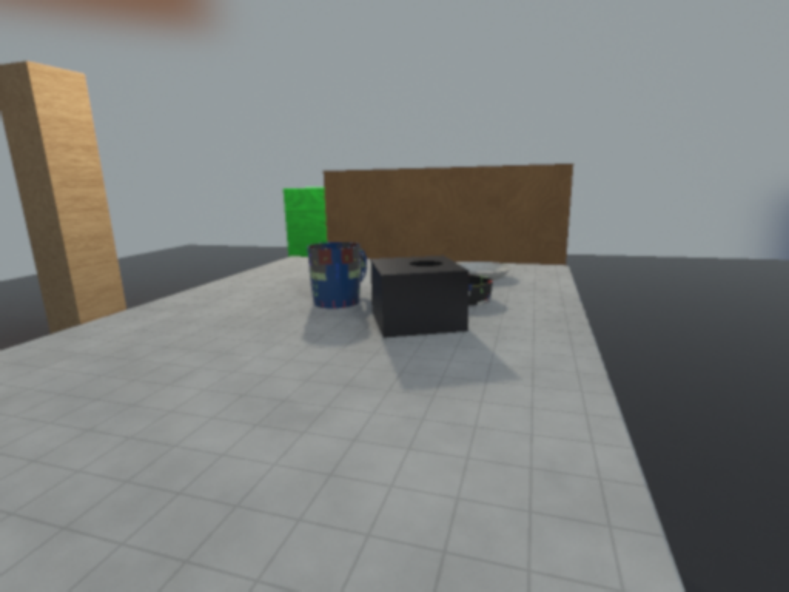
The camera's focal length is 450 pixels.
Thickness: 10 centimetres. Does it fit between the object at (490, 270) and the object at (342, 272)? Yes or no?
yes
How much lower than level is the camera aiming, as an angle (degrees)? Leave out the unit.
14
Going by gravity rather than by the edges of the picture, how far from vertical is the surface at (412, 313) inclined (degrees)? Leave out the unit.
0
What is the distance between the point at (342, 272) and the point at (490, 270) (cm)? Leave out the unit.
32
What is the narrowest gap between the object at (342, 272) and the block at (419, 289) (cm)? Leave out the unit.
4
